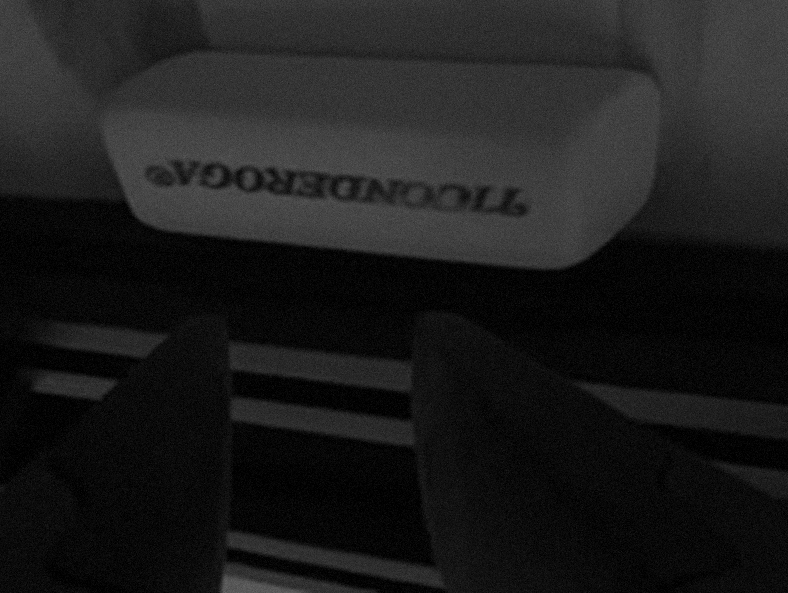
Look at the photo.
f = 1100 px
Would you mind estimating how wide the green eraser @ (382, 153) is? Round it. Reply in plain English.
The real-world width of the green eraser @ (382, 153) is close to 2 centimetres.
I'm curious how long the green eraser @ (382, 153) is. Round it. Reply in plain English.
Along its longest axis, the green eraser @ (382, 153) measures 6 centimetres.
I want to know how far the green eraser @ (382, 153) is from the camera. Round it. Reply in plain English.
From where the picture was taken, the green eraser @ (382, 153) is about 11 centimetres away.
